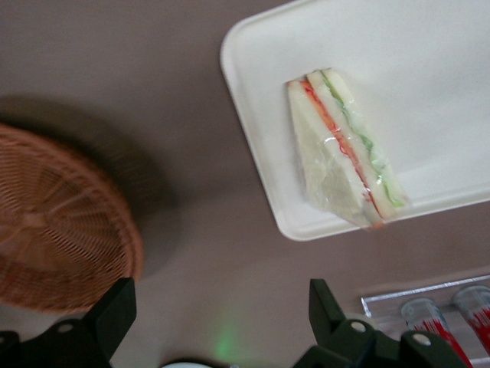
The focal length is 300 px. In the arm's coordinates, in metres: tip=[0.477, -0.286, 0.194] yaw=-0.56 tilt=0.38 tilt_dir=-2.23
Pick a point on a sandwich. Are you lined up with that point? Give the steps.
Sandwich: pixel (351, 182)
Where the gripper would land: (241, 143)
Gap right in the image ~ 0.098 m
Gap up in the image ~ 0.002 m
Image right, in the arm's axes = (cos(yaw), sin(yaw)) = (cos(-0.56), sin(-0.56)) = (0.847, -0.531)
Image up, in the arm's axes = (-sin(yaw), cos(yaw)) = (0.531, 0.847)
Move = gap right * image right + gap up * image up = 0.098 * (0.847, -0.531) + 0.002 * (0.531, 0.847) = (0.084, -0.050) m
Target = tip + move = (0.477, -0.286) + (0.084, -0.050) = (0.561, -0.336) m
Length of the move = sqrt(0.084**2 + (-0.050)**2) = 0.098 m
Lined up (within 0.02 m)? 0.098 >= 0.02, so no
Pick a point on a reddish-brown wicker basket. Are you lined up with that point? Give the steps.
Reddish-brown wicker basket: pixel (70, 239)
Where the gripper would land: (241, 143)
Gap right in the image ~ -0.231 m
Gap up in the image ~ -0.133 m
Image right, in the arm's axes = (cos(yaw), sin(yaw)) = (cos(-0.56), sin(-0.56)) = (0.847, -0.531)
Image up, in the arm's axes = (-sin(yaw), cos(yaw)) = (0.531, 0.847)
Move = gap right * image right + gap up * image up = -0.231 * (0.847, -0.531) + (-0.133) * (0.531, 0.847) = (-0.266, 0.010) m
Target = tip + move = (0.477, -0.286) + (-0.266, 0.010) = (0.211, -0.276) m
Length of the move = sqrt((-0.266)**2 + 0.010**2) = 0.266 m
Lined up (within 0.02 m)? 0.266 >= 0.02, so no
